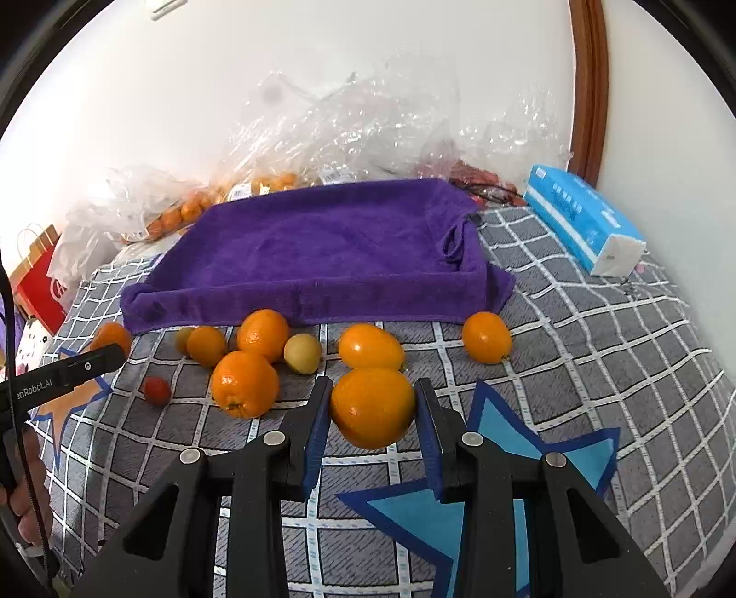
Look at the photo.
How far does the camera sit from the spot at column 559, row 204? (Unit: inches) About 9.9 inches from the camera.
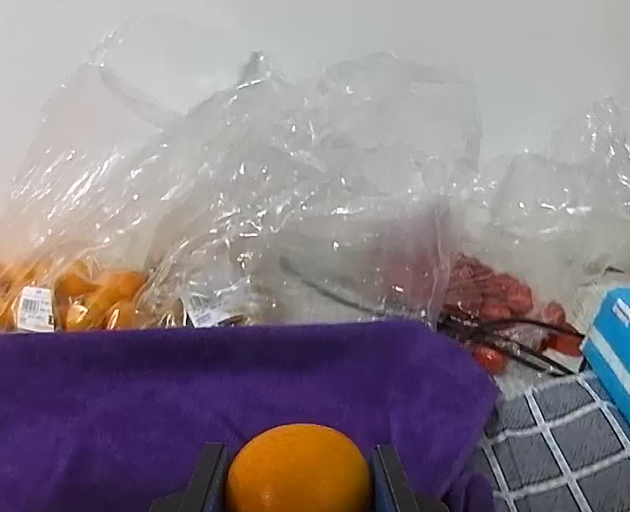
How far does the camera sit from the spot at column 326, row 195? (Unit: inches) About 11.5 inches from the camera.
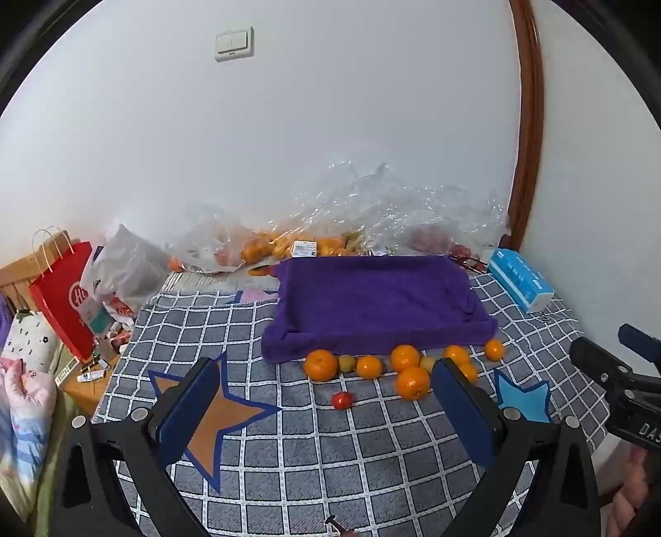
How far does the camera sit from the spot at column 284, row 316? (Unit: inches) About 14.0 inches from the camera.
